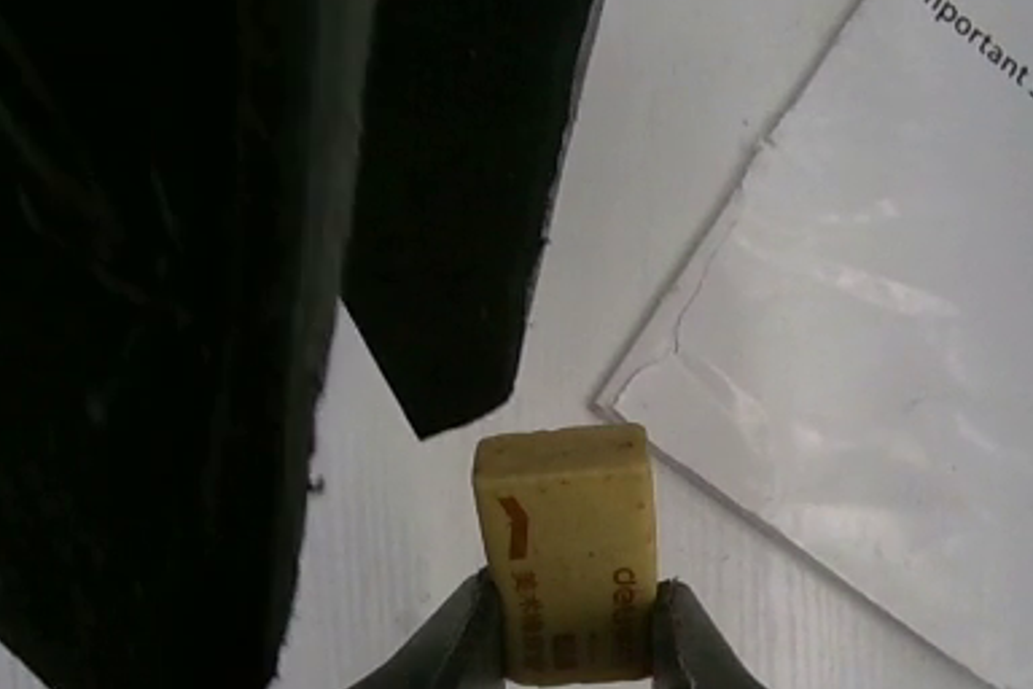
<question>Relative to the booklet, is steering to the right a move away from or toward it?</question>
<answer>toward</answer>
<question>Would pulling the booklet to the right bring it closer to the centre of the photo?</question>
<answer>no</answer>
